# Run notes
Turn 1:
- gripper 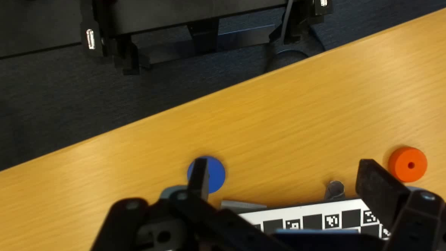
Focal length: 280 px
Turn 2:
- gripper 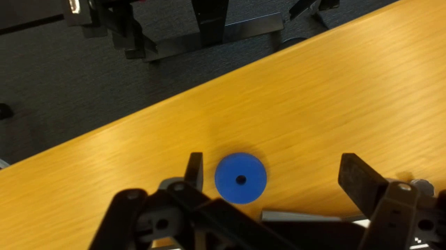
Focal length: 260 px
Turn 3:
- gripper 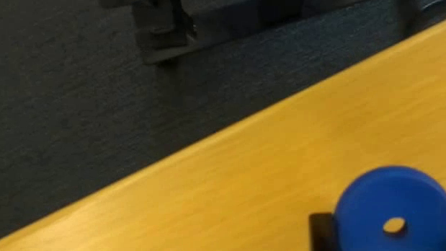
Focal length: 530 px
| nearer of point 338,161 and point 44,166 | point 338,161 |
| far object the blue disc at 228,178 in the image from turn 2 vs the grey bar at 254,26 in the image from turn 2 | the grey bar |
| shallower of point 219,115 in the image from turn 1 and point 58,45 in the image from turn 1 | point 219,115 in the image from turn 1 |
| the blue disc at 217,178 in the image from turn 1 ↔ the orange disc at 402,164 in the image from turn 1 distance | 19 centimetres |
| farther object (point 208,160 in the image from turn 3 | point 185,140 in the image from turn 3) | point 185,140 in the image from turn 3 |
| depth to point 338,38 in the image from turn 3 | 117 centimetres |
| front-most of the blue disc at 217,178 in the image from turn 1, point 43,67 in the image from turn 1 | the blue disc at 217,178 in the image from turn 1 |
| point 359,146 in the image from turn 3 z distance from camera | 20 centimetres |
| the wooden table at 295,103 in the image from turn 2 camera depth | 18 centimetres |
